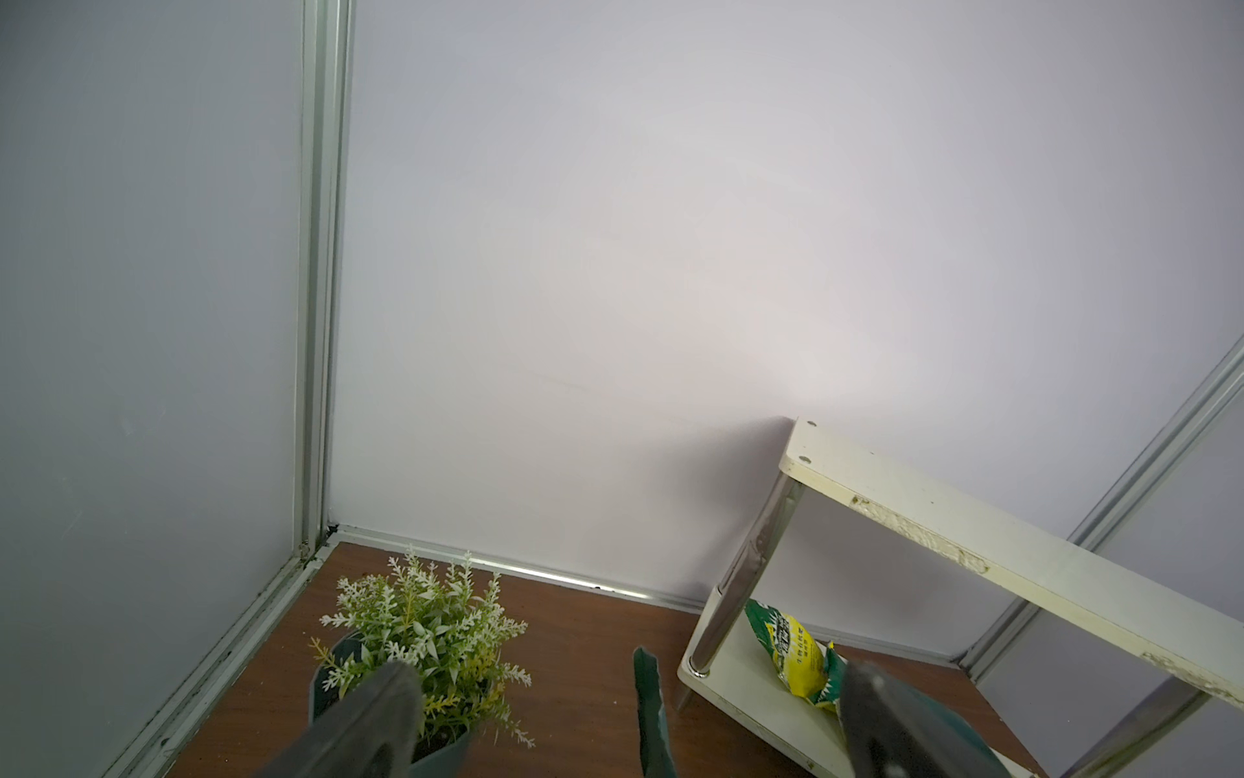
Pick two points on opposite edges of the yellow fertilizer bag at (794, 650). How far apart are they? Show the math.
Physical span ~ 6.2 cm
Edge pixels: (778, 675), (807, 632)
Apparent span = sqrt((807 - 778)**2 + (675 - 632)**2) = 52 px
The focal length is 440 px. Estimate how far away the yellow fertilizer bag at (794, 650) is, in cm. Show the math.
Distance from the camera = focal length * physical span / apparent span = 440 * 6.2 / 52 = 52.5 cm
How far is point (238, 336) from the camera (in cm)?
40.7
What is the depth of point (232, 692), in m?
0.416
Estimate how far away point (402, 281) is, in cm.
51.5
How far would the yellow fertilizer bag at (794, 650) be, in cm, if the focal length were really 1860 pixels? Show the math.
Distance from the camera = focal length * physical span / apparent span = 1860 * 6.2 / 52 = 221.8 cm
